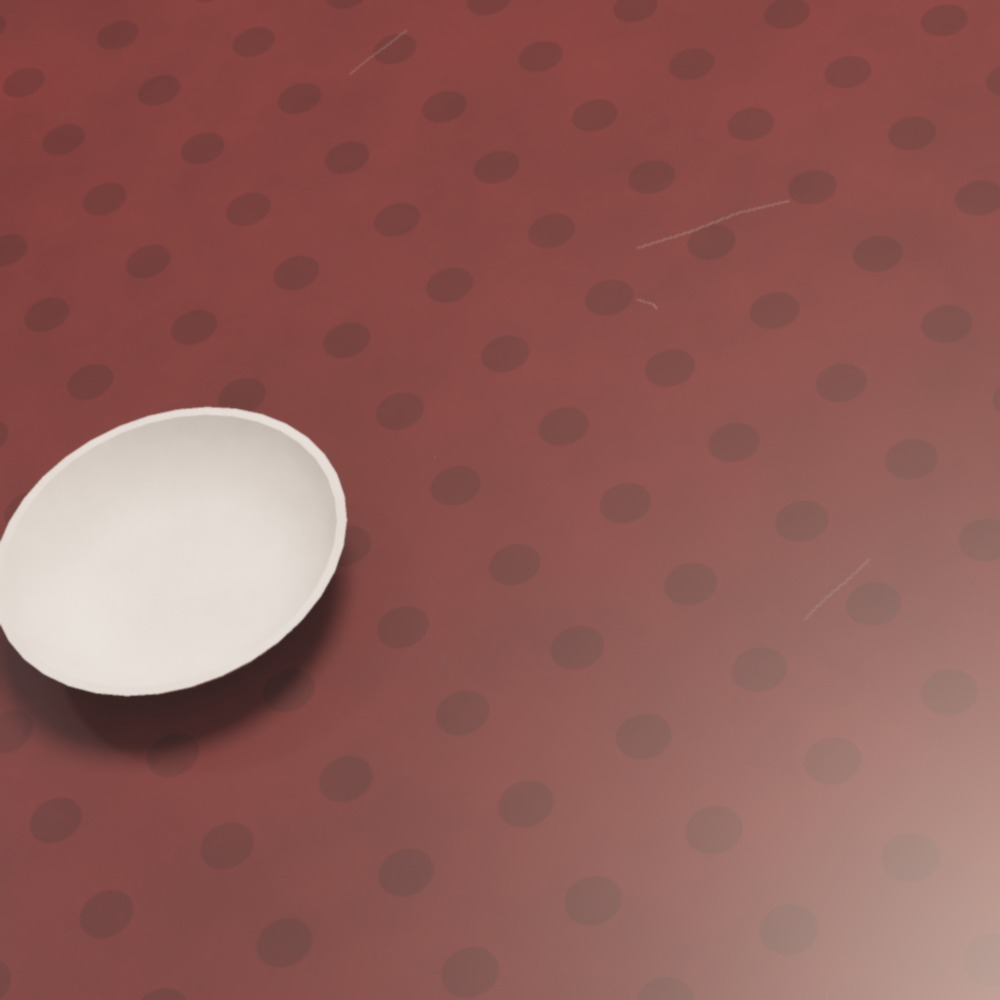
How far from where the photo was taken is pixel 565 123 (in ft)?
3.39

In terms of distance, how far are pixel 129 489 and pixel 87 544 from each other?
0.91 inches

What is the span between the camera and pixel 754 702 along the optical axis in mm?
860

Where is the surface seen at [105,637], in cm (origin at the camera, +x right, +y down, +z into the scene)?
(-12.4, 4.3, 92.0)

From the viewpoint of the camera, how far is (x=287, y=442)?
0.94 metres

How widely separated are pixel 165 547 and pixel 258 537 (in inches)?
1.21

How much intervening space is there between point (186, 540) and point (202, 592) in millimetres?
23

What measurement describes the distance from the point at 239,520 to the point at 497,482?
0.275 ft

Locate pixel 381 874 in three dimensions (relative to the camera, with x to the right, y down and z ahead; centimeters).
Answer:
(-3.4, 10.8, 84.7)

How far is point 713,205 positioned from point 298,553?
7.58 inches

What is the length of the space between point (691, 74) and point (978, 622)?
0.27m

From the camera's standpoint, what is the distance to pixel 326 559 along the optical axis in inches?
35.59

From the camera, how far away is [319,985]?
2.715ft

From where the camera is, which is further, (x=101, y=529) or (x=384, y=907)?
(x=101, y=529)

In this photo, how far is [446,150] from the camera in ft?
3.40

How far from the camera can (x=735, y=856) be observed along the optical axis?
2.714 feet

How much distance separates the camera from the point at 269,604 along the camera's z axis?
3.000 feet

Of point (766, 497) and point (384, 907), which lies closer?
point (384, 907)

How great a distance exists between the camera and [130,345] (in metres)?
1.01

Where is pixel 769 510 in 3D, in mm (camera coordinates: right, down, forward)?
(83, 3, 905)
